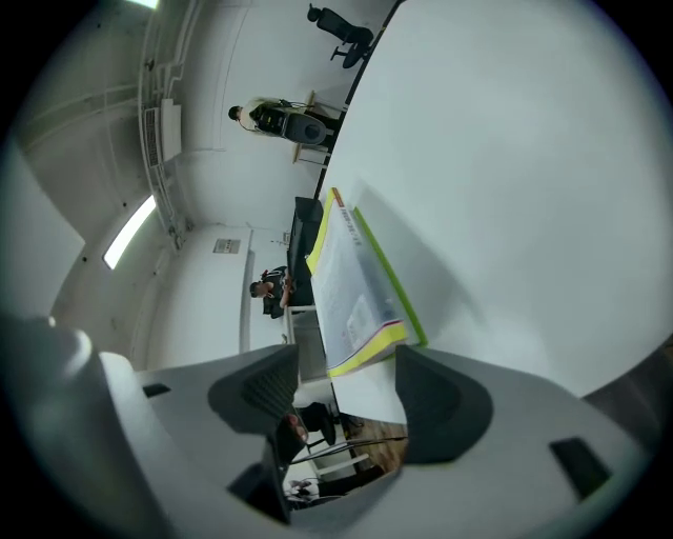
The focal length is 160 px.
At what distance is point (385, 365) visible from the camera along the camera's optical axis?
0.654 ft

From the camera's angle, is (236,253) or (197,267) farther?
(236,253)

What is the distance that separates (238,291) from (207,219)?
2.100 meters

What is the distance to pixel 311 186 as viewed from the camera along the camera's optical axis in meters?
3.224

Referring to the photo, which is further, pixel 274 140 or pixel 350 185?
pixel 274 140

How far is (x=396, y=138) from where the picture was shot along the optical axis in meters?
0.177

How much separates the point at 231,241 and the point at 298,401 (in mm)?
3433

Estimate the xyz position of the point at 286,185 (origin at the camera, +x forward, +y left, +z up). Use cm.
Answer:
(305.1, 120.7, 175.0)

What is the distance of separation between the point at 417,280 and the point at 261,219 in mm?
4109

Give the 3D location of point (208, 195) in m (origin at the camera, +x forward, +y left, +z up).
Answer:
(2.624, 2.888, 1.562)

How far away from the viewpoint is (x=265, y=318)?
256.9 cm

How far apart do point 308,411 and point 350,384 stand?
2.162m

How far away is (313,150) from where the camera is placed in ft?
8.427

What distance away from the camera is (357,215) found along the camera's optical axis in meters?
0.277

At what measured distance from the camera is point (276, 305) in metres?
2.161

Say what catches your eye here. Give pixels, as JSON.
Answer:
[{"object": "green-edged book", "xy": [391, 275]}]

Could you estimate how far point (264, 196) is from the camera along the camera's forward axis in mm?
3081
